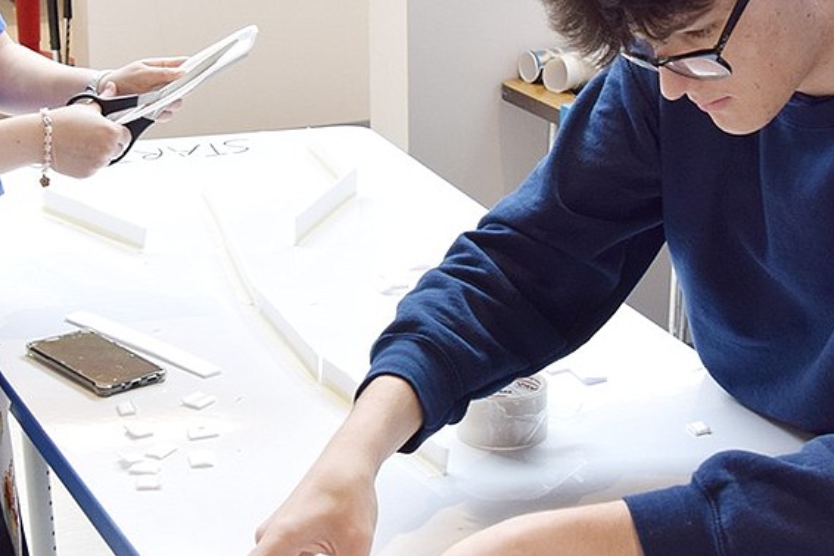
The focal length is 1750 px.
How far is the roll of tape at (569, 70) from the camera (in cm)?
324.0
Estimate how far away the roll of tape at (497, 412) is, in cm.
153.1
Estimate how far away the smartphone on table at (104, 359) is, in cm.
172.4
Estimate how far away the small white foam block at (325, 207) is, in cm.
219.5
